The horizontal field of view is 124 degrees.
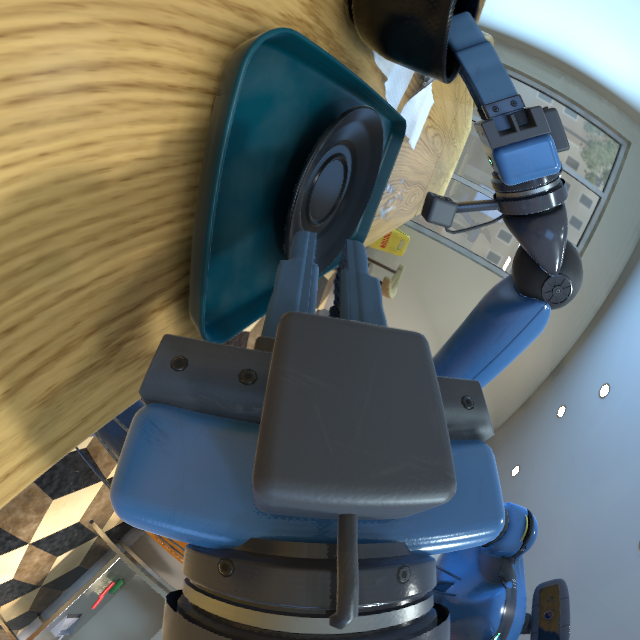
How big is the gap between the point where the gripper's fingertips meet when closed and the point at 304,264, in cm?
3.6

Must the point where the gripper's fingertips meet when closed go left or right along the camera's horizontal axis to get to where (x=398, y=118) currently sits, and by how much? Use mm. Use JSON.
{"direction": "right", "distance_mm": 84}

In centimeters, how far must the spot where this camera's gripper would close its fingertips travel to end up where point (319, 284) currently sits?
280.3

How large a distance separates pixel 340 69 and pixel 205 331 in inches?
7.33

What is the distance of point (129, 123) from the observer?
7.5cm

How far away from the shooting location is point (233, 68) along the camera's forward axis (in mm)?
86

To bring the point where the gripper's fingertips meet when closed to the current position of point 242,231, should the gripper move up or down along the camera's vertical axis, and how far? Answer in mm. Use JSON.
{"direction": "up", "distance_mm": 22}

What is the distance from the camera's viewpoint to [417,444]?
41 mm

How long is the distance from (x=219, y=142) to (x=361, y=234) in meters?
0.30

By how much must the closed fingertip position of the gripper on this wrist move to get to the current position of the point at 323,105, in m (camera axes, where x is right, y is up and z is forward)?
(-0.001, 0.115, 0.013)

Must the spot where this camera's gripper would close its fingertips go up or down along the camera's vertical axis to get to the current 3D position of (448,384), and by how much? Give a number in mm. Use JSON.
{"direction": "down", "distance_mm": 52}

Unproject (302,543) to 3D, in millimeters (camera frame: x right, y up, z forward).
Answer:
(-3, -40, 42)

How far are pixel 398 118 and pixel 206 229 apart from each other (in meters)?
0.27

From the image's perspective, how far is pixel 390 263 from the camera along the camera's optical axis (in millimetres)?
2956

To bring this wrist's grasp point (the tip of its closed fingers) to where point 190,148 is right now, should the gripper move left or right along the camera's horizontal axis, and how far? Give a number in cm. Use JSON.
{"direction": "left", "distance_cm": 6.1}

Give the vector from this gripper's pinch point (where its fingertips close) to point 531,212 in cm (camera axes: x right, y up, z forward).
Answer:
(16.0, 5.0, 2.2)

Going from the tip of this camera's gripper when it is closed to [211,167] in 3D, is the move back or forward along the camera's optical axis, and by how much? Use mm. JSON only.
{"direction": "back", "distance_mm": 44}

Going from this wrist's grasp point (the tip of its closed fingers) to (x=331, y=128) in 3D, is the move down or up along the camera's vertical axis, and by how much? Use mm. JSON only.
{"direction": "up", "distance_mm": 84}

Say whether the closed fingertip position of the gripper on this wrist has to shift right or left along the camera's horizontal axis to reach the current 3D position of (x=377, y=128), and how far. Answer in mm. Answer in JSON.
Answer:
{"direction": "right", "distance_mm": 47}

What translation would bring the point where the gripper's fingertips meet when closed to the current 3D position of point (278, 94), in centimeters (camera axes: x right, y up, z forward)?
(-2.6, 9.0, -2.7)
